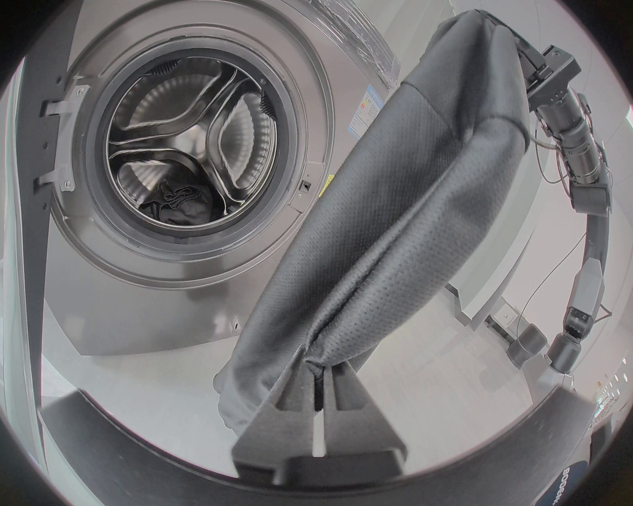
**Question:** Let me know the depth of the spot at pixel column 426, row 316. [metres] Number only.
**Answer:** 1.13

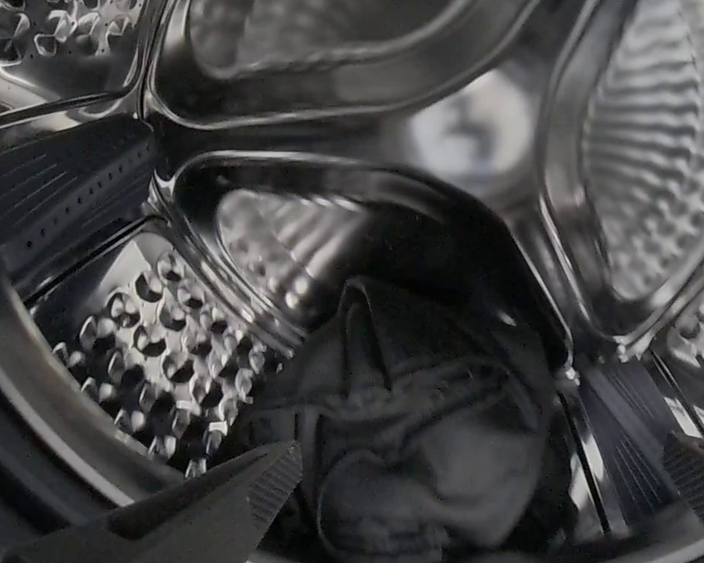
**Question:** Let me know the depth of the dark crumpled garment @ column 415, row 438. [metres] Number only.
**Answer:** 0.19

